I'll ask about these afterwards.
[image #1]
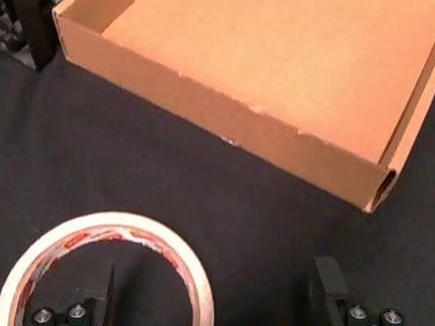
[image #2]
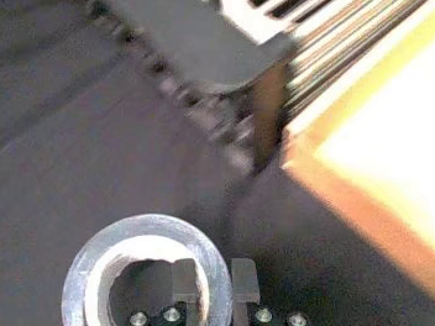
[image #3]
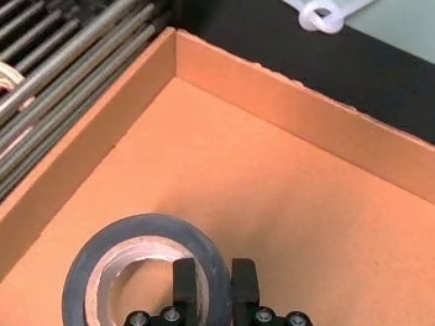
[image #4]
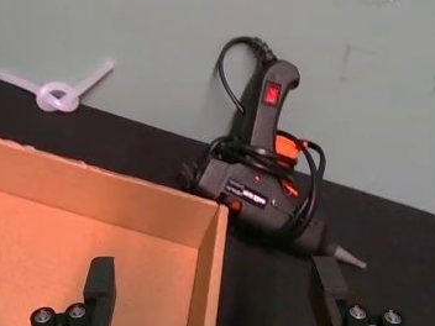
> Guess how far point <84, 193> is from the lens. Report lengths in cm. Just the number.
28.6
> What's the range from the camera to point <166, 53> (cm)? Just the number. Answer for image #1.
30.0
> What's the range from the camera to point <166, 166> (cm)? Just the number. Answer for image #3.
27.5
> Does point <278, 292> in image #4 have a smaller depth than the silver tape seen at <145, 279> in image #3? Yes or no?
no
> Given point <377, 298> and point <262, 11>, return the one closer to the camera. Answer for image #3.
point <377, 298>
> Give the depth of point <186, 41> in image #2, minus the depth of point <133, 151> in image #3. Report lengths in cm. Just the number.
-10.0
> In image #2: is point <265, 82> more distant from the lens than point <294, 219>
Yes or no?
no
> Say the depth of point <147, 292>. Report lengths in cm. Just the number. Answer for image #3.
23.7
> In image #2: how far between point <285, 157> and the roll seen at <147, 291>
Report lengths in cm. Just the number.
9.3
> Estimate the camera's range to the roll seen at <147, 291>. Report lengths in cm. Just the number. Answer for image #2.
22.4
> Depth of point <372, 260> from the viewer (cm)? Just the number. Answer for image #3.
25.4
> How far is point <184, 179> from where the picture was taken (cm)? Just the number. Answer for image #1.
25.2
